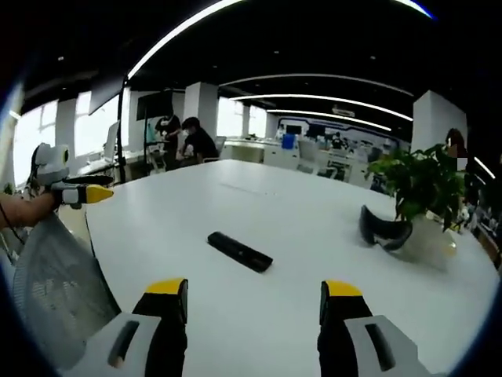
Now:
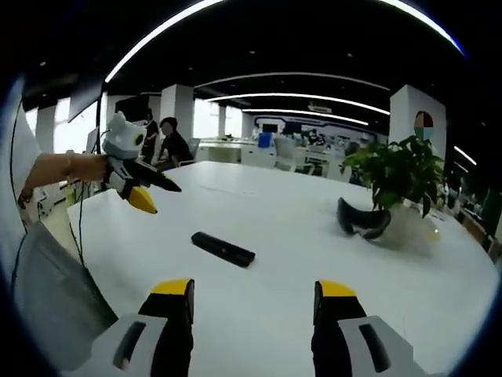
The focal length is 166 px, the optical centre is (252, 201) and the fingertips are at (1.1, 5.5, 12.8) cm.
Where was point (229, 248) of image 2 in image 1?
[246, 251]
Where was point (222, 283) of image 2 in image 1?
[235, 287]
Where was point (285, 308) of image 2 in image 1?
[298, 318]
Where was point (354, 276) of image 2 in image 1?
[372, 287]
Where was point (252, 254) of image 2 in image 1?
[269, 259]
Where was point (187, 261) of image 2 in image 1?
[201, 262]
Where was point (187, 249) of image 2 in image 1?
[203, 249]
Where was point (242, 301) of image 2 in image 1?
[255, 308]
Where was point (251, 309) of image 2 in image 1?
[263, 316]
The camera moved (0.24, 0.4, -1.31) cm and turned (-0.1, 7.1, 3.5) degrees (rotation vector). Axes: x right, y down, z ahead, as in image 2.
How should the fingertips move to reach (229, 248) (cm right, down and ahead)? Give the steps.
Match in image 1: (246, 251)
Lens distortion: small
Without the rotation = (246, 251) rotated by (0.1, -7.1, -3.5) degrees = (228, 252)
Parallax in y = 252 - 248 = 4 px, too small to triangulate
Depth ~ 32.5 cm
Right of the camera ~ -4.6 cm
Down from the camera ~ 9.5 cm
From the fingertips = (right, down, depth) - fingertips = (-4.6, 9.5, 32.5) - (1.1, 5.5, 12.8) = (-5.7, 4.0, 19.7) cm
Would closing now pinch that exact spot? no
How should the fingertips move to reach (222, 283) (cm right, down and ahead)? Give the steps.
Match in image 1: (235, 287)
Lens distortion: small
Without the rotation = (235, 287) rotated by (0.1, -7.1, -3.5) degrees = (219, 290)
Parallax in y = 290 - 283 = 7 px, too small to triangulate
Depth ~ 25.8 cm
Right of the camera ~ -5.1 cm
Down from the camera ~ 14.0 cm
From the fingertips = (right, down, depth) - fingertips = (-5.1, 14.0, 25.8) - (1.1, 5.5, 12.8) = (-6.2, 8.5, 13.0) cm
Would closing now pinch that exact spot? no
